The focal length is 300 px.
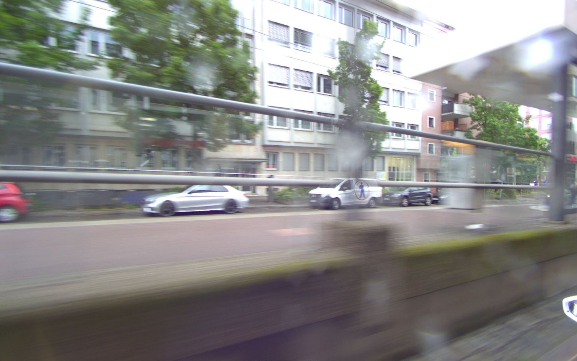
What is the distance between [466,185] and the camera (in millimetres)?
3052

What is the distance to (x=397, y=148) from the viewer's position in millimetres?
29665

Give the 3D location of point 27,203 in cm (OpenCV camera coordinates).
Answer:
(-1014, 77, 1140)

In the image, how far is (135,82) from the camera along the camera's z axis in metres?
1.33

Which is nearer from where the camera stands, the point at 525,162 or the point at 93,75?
the point at 93,75

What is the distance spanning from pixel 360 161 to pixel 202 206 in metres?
12.0

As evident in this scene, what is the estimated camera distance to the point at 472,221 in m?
3.42

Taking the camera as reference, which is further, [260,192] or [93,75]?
[260,192]

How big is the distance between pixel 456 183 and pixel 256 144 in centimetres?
2019

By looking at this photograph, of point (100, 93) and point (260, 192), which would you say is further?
point (260, 192)

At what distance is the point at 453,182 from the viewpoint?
292 cm

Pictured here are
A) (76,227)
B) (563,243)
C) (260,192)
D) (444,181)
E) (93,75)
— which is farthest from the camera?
(260,192)

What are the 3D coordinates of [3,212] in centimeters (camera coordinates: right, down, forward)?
(-980, 98, 1008)

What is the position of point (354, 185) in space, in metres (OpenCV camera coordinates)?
(0.46, 0.02, 2.13)

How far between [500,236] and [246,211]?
2.86 metres

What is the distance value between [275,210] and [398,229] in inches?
66.5

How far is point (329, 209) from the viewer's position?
15.3 feet

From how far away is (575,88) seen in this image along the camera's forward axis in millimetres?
6260

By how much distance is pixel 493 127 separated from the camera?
2850 centimetres

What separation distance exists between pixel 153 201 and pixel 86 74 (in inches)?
471

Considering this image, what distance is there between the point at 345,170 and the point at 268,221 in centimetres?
144

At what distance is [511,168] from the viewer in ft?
136

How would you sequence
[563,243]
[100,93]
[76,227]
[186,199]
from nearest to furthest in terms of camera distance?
[100,93] → [563,243] → [76,227] → [186,199]
